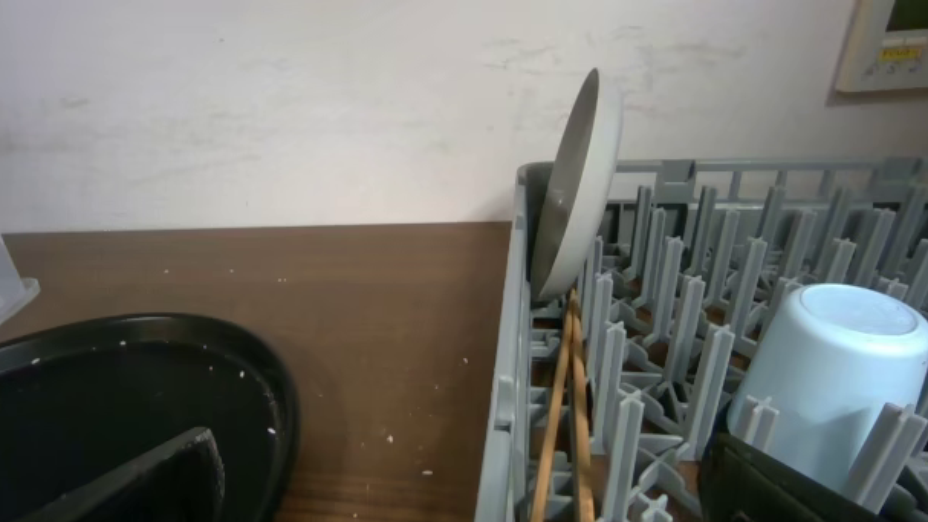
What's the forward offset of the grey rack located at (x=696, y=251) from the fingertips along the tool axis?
35.4 centimetres.
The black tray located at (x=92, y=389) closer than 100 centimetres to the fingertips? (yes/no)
Yes.
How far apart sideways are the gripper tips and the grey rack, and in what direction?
Right 22.3 centimetres.
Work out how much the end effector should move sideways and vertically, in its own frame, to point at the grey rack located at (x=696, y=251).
Right 22.3 centimetres, then down 10.0 centimetres.
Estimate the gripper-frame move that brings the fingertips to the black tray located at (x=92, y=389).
Left 28.2 centimetres, then down 17.0 centimetres, then forward 23.7 centimetres.
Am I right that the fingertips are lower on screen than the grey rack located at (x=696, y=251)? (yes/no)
Yes.
